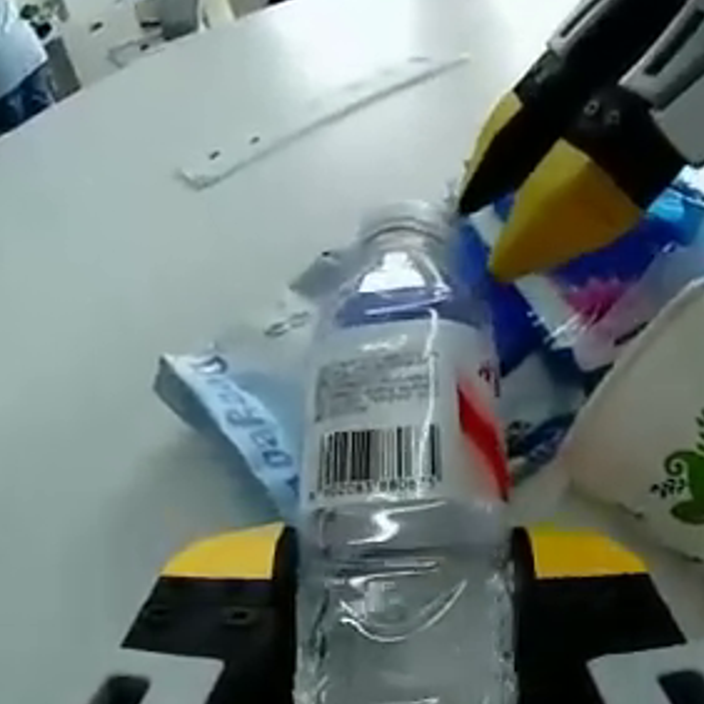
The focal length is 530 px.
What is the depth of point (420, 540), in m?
0.091
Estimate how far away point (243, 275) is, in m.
0.272
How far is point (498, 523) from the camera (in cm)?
9.7
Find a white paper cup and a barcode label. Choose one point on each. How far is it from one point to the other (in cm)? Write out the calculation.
White paper cup: pixel (702, 435), depth ≈ 10.9 cm
Barcode label: pixel (360, 460), depth ≈ 10.2 cm
Offset across the image ≈ 8.2 cm
Depth offset = 10.9 − 10.2 = 0.7 cm
Straight-line distance = √(offset across the image² + depth offset²) = √(8.2² + 0.7²) = 8.2 cm
